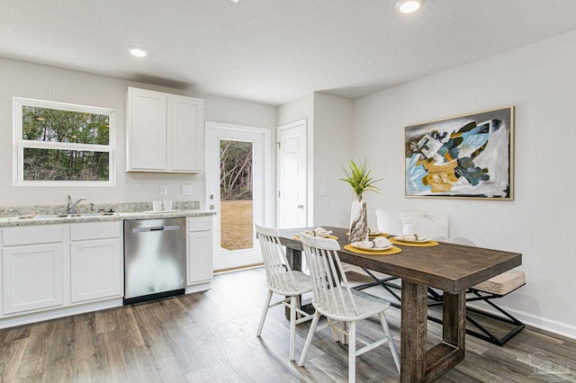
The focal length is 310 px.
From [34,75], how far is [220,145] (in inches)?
84.7

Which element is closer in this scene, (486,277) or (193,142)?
(486,277)

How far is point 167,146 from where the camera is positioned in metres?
3.71

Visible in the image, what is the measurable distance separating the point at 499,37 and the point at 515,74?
448mm

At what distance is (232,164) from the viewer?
465cm

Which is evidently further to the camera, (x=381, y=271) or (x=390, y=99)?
(x=390, y=99)

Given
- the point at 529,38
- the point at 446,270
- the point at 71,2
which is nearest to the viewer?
the point at 446,270

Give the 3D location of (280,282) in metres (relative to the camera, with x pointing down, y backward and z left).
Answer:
(0.70, -2.40, 0.06)

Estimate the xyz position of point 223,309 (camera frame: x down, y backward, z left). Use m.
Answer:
(1.19, -3.14, 0.64)

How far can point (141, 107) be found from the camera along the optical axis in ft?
11.6

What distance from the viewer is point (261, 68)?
338 centimetres

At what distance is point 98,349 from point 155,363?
1.81 ft

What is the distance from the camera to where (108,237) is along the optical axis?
3133 millimetres

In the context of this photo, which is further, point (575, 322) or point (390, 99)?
point (390, 99)

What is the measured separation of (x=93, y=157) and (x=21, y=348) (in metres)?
2.02

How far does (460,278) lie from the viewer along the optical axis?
1.51 metres

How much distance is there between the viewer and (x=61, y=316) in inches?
117

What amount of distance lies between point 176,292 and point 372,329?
84.8 inches

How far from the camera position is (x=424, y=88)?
3648 millimetres

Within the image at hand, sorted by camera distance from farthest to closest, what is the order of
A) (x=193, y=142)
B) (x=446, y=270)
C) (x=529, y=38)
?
(x=193, y=142) → (x=529, y=38) → (x=446, y=270)

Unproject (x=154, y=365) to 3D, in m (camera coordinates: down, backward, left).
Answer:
(1.19, -2.15, 0.92)

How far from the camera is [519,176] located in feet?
9.34

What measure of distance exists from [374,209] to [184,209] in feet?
8.36
